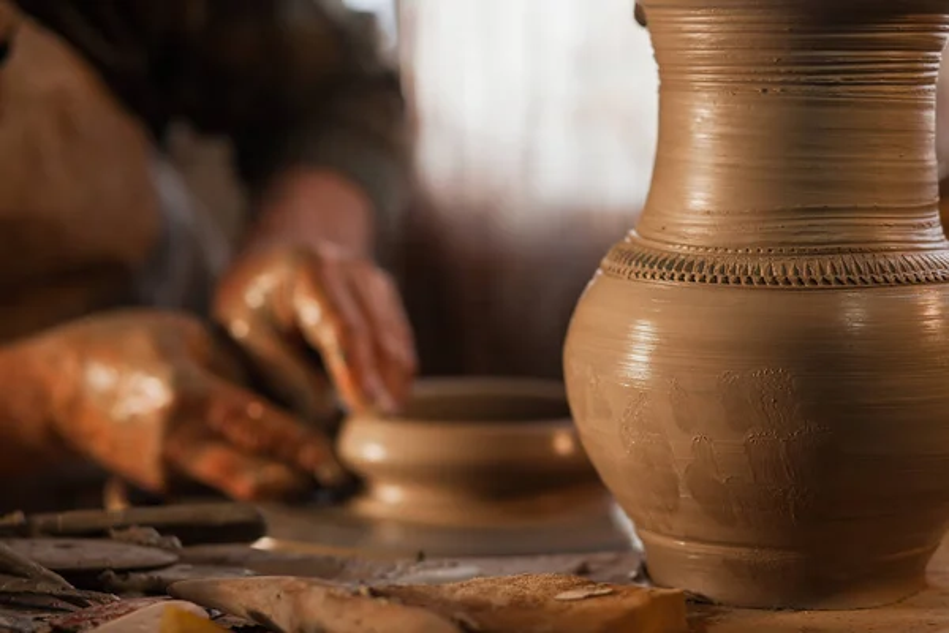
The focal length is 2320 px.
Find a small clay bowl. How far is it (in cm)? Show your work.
Location: (475, 454)
Edge pixels: (339, 451), (586, 458)
Size in the image = sqrt((586 - 339)**2 + (458 - 451)**2) = 247 px
Real size ~ 14.3 cm
Depth = focal length * real size / size in the image = 2320 * 14.3 / 247 = 134.3 cm
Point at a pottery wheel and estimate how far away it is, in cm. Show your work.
Location: (438, 537)
Edge pixels: (268, 530), (628, 540)
Size in the image = sqrt((628 - 268)**2 + (540 - 530)**2) = 360 px
Real size ~ 20.0 cm
Depth = focal length * real size / size in the image = 2320 * 20.0 / 360 = 128.9 cm
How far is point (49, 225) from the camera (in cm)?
169.2
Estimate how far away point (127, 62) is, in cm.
190.2
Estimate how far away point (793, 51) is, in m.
1.079
